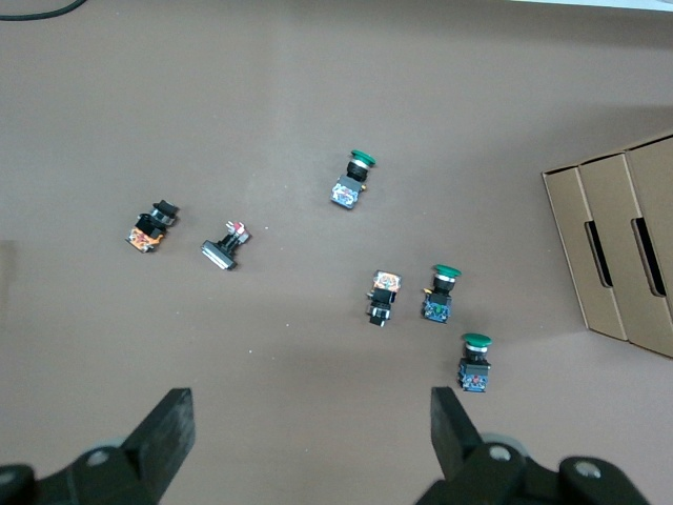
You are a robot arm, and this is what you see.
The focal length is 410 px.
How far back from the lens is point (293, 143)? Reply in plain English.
The camera is 58.7 cm from point (293, 143).
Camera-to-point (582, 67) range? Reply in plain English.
It's roughly 58.1 cm from the lens.
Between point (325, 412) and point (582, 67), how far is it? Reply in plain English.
That's roughly 62.7 cm.
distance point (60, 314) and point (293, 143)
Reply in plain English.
Somewhere around 42.9 cm.
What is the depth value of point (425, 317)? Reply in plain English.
57.6 cm or so.
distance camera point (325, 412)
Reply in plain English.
That's 60.5 cm.
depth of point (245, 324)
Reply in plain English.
About 59.9 cm.
